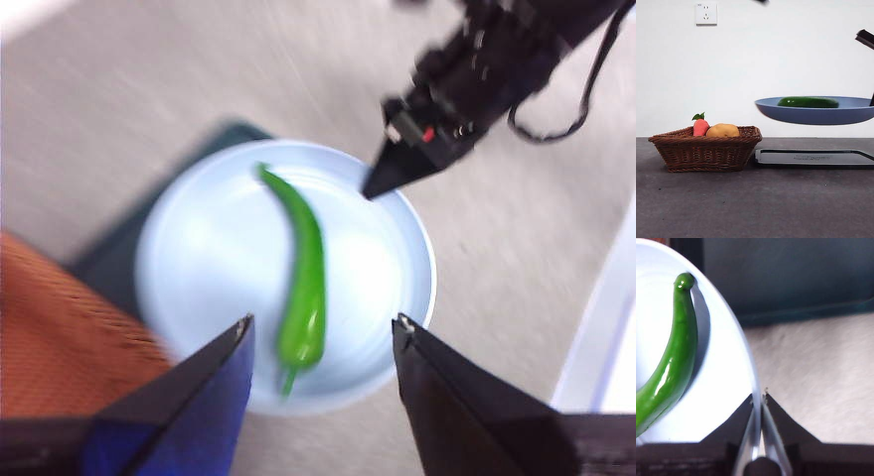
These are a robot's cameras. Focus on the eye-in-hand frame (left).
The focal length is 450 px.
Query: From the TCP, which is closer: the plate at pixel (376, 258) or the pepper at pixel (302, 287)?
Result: Looks like the pepper.
